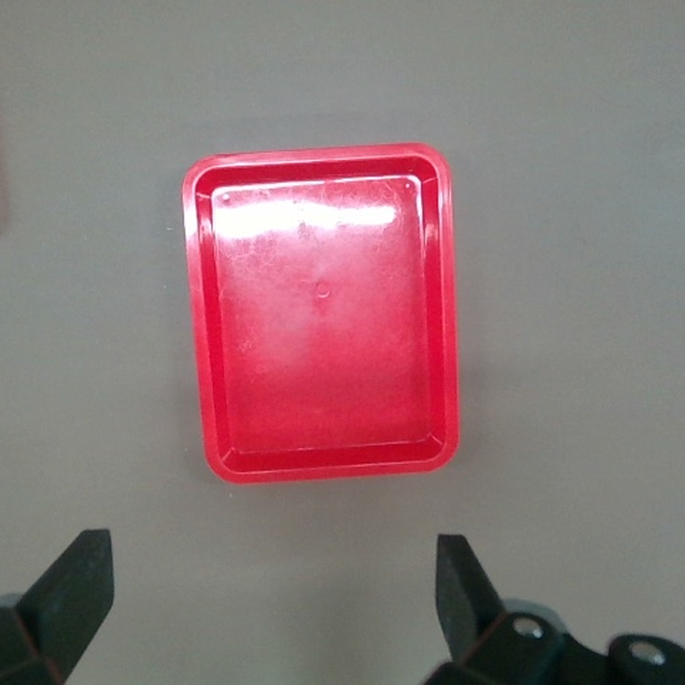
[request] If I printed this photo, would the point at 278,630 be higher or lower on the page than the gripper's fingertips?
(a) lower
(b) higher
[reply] (a)
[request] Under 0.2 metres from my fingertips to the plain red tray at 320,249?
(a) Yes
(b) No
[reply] (b)
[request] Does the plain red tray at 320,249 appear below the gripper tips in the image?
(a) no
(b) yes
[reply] (a)
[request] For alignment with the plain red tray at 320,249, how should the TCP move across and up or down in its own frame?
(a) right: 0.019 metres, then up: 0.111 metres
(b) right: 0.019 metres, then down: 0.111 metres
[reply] (a)
